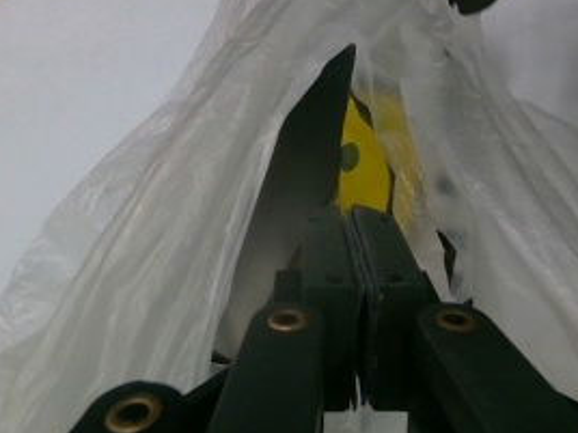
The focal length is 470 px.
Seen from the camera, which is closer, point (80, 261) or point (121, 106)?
point (80, 261)

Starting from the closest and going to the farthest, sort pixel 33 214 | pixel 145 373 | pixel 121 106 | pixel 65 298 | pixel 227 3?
1. pixel 145 373
2. pixel 65 298
3. pixel 33 214
4. pixel 121 106
5. pixel 227 3

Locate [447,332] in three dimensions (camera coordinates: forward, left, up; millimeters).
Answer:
(69, -24, -17)

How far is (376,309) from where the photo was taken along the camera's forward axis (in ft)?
0.26

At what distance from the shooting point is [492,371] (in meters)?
0.06

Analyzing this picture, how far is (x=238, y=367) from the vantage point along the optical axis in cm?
6.4

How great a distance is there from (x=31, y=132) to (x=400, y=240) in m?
0.30

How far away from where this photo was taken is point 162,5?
391 mm

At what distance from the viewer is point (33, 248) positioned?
259 millimetres

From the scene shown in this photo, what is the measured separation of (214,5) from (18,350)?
0.971 ft

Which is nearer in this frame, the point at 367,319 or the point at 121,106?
the point at 367,319

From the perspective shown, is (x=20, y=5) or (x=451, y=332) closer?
(x=451, y=332)

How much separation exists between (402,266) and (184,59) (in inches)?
12.14

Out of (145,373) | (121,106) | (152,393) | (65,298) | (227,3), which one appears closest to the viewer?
(152,393)

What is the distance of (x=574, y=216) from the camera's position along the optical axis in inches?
9.85

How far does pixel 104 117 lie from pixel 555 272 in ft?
0.94

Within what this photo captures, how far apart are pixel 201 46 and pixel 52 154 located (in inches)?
5.05

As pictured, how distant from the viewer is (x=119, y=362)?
0.21m

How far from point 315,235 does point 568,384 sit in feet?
0.59

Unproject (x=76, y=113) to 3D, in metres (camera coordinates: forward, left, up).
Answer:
(0.319, 0.144, 0.070)

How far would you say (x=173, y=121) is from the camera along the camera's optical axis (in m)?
0.30

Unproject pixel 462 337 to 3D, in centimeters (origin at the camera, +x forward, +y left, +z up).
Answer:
(6.8, -2.6, -1.8)

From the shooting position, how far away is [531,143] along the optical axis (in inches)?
10.97
